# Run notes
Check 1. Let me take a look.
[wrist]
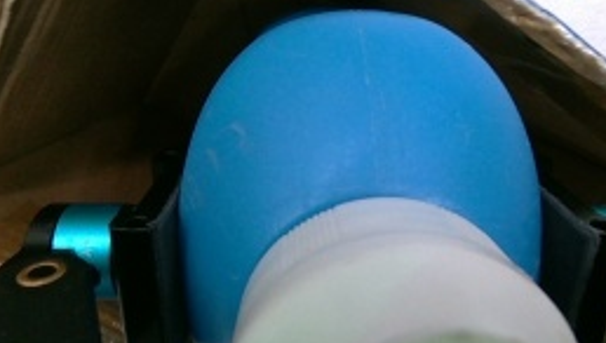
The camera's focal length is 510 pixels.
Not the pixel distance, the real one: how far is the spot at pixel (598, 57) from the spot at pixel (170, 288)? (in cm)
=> 8.0 cm
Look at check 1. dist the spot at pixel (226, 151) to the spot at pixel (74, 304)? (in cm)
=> 3.3 cm
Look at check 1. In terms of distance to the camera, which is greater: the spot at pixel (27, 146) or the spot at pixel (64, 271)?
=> the spot at pixel (27, 146)
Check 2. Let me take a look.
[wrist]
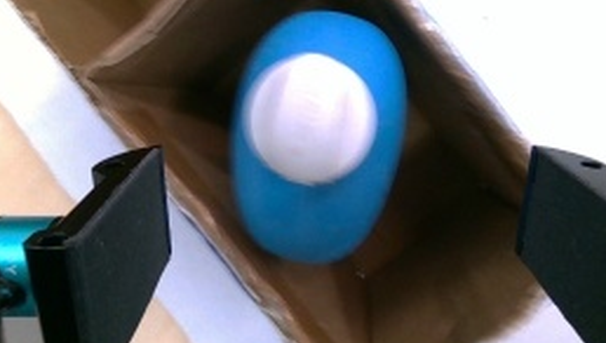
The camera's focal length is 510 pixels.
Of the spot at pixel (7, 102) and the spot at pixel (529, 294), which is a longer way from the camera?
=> the spot at pixel (7, 102)
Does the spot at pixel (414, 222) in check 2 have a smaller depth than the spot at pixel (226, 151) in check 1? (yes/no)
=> no
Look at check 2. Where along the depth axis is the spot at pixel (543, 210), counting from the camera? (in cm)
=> 9.6 cm
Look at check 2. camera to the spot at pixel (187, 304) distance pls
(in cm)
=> 35.6 cm
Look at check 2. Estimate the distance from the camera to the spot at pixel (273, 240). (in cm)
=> 18.5 cm
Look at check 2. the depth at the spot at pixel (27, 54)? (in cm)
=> 34.2 cm
